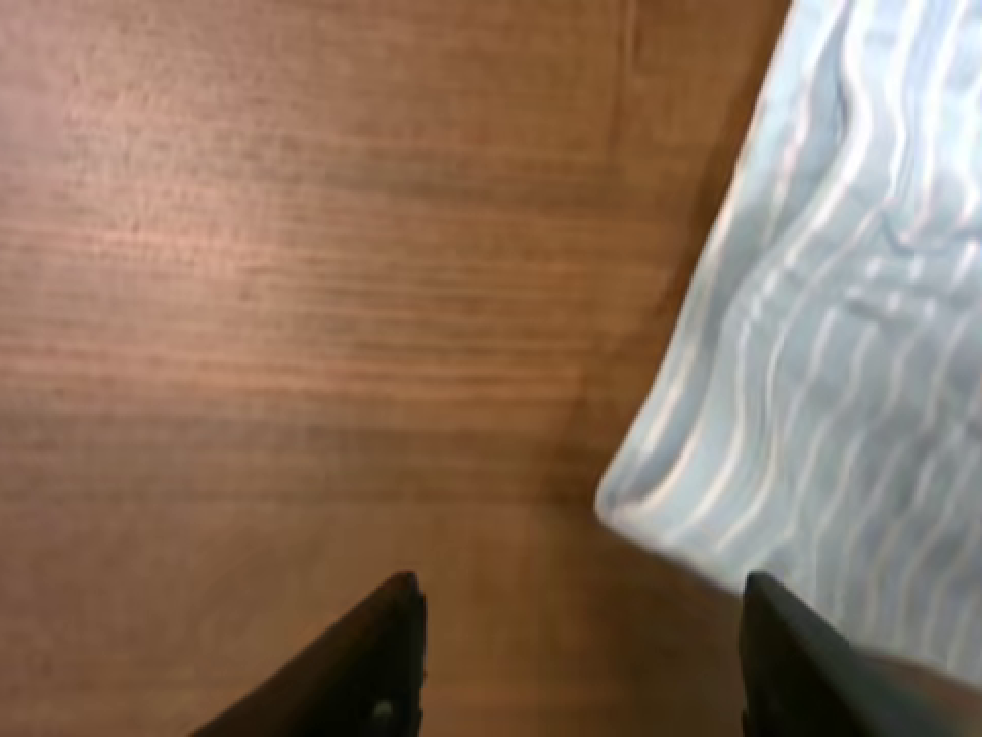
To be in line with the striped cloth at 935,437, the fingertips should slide 9 centimeters to the right.
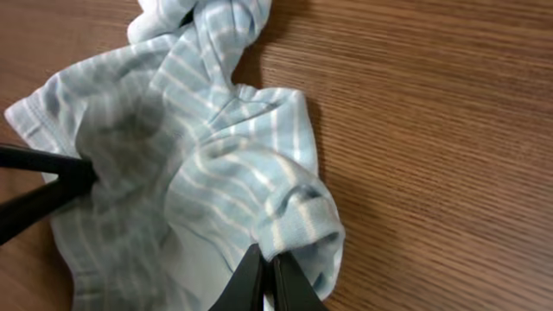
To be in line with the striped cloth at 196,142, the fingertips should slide 4 centimeters to the left.
